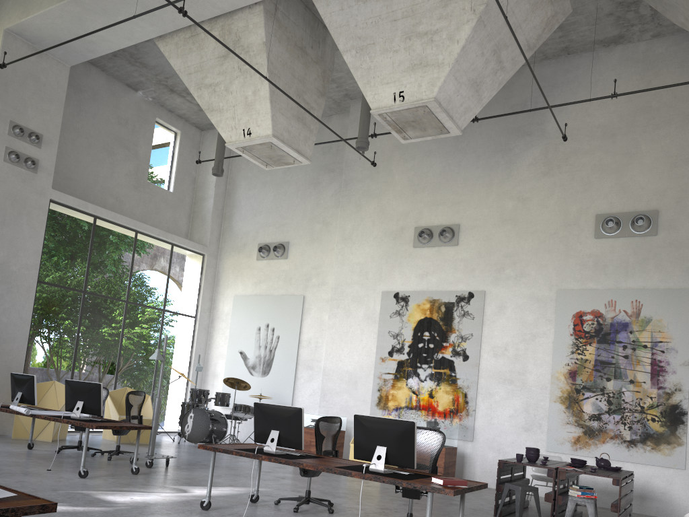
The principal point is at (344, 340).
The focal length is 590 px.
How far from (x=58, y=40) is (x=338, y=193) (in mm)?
6682

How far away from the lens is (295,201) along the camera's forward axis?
15.4 meters

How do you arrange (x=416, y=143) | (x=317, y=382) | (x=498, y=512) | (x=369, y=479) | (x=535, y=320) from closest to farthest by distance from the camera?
(x=369, y=479) → (x=498, y=512) → (x=535, y=320) → (x=416, y=143) → (x=317, y=382)

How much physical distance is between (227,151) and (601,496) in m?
12.9

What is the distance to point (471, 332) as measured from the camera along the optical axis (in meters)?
11.9

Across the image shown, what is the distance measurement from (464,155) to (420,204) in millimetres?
1373

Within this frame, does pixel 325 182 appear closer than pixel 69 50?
No

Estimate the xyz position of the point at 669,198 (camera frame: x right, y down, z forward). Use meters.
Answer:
(5.71, -2.50, 10.37)

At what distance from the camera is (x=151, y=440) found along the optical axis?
380 inches

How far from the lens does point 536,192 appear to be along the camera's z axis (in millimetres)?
11630

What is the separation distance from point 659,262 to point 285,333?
8459mm

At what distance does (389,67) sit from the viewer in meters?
9.06

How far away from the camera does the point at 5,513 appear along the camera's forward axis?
2903mm

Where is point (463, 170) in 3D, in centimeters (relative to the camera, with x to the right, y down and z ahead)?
(252, -360, 1252)

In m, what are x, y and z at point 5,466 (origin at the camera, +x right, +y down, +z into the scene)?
(-4.71, 1.74, 8.21)

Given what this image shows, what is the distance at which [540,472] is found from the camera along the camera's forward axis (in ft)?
33.2

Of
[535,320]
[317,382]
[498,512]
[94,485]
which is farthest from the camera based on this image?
[317,382]

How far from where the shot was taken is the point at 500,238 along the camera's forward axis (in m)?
11.9

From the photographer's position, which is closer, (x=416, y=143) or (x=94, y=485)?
(x=94, y=485)

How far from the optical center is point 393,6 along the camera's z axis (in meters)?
8.86

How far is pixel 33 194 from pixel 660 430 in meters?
12.7

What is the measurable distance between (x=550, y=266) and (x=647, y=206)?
1.92 m

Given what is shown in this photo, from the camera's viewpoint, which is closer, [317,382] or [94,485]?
[94,485]
